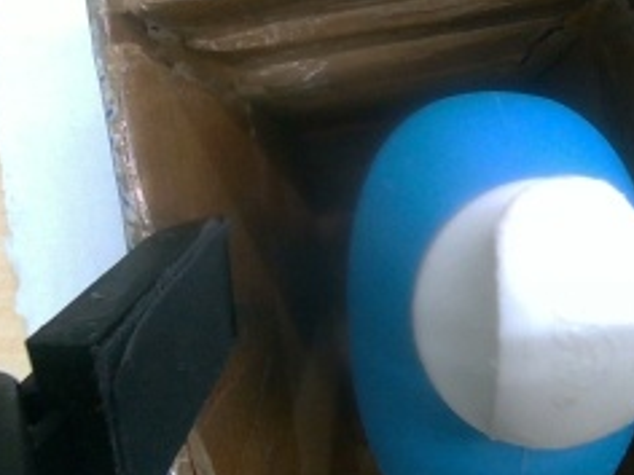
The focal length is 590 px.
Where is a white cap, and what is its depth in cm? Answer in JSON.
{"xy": [546, 288], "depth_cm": 6.2}
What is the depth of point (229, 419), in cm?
11.3
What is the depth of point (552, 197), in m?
0.064
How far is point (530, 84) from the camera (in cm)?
19.0
